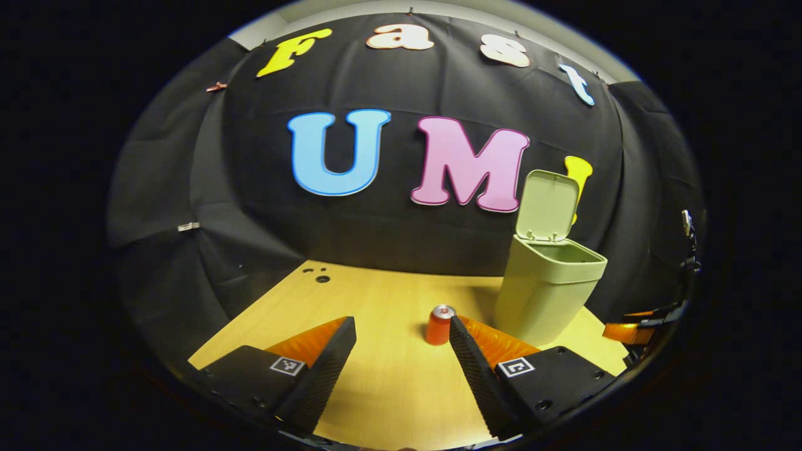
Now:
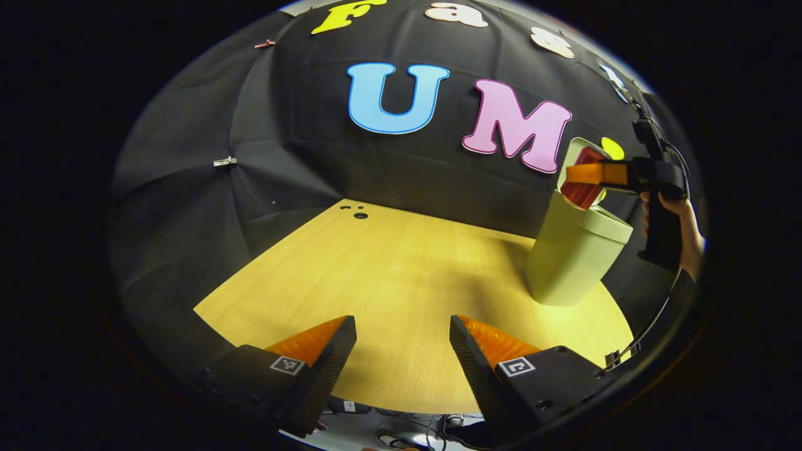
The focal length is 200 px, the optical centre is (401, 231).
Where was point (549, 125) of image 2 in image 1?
[504, 158]
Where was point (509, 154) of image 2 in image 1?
[462, 201]
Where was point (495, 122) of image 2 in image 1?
[444, 167]
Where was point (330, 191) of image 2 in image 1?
[292, 253]
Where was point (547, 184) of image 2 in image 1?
[509, 223]
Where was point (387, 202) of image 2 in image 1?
[349, 261]
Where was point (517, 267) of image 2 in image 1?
[486, 315]
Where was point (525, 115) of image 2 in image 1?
[476, 152]
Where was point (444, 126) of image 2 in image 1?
[391, 178]
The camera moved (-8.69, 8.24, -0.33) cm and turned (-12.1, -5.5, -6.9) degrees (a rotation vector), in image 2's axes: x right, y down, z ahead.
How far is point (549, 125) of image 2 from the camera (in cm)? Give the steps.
Match in image 1: (504, 158)
Lens distortion: too large to triangulate
Depth ≈ 44.0 cm
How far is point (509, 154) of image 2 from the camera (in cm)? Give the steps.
Match in image 1: (462, 201)
Lens distortion: too large to triangulate
Depth ≈ 55.3 cm
